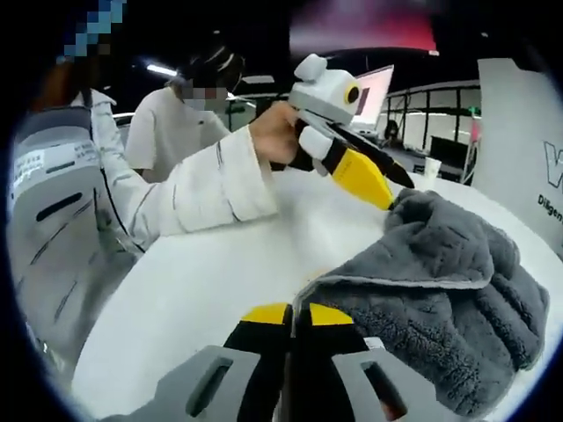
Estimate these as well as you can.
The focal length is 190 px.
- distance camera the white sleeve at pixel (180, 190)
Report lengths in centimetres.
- 21 cm
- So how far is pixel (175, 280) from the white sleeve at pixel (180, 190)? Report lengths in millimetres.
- 121 mm
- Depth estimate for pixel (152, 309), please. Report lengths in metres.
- 0.10 m
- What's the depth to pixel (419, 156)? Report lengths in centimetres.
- 195 cm
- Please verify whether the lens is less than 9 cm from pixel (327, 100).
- Nope
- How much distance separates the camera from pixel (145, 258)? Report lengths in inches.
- 6 in
